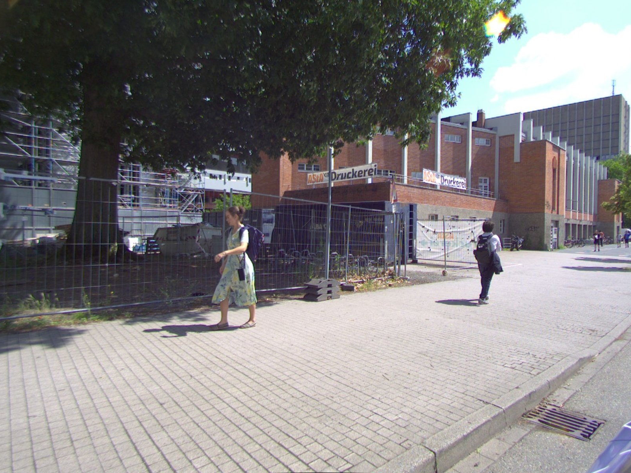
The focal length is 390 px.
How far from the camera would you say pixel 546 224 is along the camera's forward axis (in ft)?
106

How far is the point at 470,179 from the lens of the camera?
33774mm

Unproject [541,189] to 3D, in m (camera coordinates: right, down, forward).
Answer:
(18.96, -3.77, 32.45)

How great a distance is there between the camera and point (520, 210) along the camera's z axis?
33.7 meters

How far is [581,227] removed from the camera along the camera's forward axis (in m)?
50.2

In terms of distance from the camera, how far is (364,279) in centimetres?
1021

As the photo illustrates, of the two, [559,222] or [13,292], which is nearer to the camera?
[13,292]

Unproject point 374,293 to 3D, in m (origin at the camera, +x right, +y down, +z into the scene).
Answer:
(1.31, 1.23, 8.73)

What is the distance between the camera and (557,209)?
3419cm

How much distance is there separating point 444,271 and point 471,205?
17045 millimetres

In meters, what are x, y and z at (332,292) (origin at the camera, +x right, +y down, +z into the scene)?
(0.36, 1.10, 7.96)

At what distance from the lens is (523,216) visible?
110 ft

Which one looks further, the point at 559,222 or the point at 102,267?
the point at 559,222

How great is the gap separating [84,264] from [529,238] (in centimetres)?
3310

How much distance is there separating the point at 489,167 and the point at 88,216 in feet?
106

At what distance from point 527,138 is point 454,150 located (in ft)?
26.4

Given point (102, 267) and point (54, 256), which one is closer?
point (102, 267)

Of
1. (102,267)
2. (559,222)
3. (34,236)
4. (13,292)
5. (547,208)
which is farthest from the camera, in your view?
(559,222)

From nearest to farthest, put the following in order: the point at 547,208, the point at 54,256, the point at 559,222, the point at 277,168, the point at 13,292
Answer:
1. the point at 13,292
2. the point at 54,256
3. the point at 277,168
4. the point at 547,208
5. the point at 559,222

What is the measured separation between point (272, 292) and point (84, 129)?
23.9 ft

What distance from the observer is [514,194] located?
3403 cm

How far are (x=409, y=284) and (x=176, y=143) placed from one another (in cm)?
785

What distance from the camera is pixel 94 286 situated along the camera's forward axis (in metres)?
8.74
